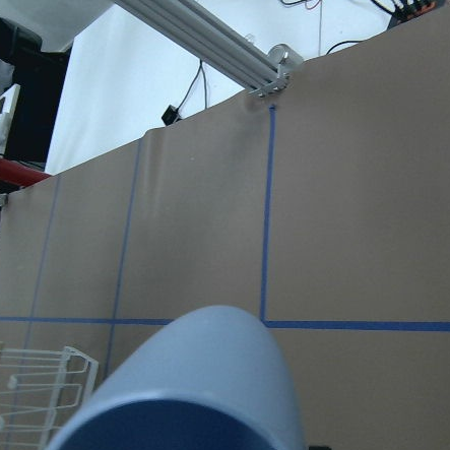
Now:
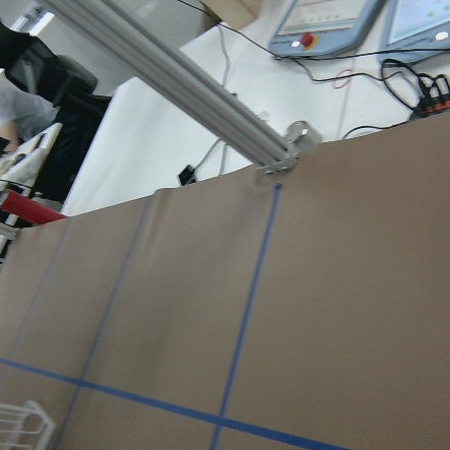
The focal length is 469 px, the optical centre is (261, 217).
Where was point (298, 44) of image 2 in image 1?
out of view
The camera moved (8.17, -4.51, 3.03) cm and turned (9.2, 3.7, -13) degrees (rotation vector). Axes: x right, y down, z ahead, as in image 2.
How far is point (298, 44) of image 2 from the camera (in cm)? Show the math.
Match in image 1: out of view, so can't triangulate
Estimated depth ≈ 97.0 cm
